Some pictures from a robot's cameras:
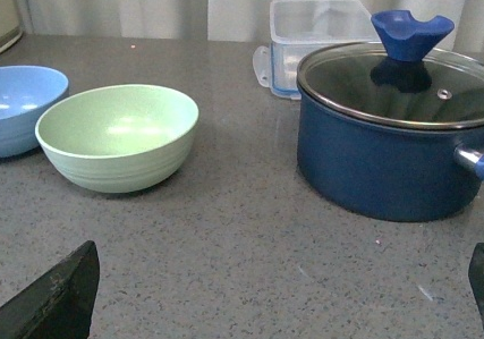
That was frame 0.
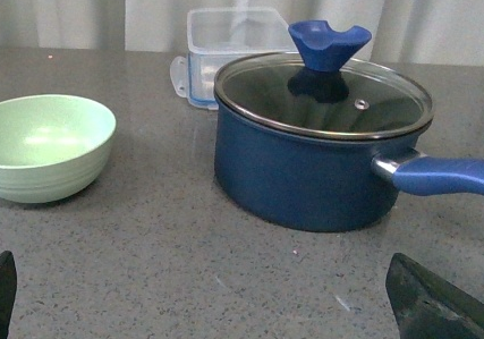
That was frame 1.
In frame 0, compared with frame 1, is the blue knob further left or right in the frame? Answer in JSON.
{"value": "right"}

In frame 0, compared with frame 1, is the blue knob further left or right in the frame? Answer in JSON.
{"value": "right"}

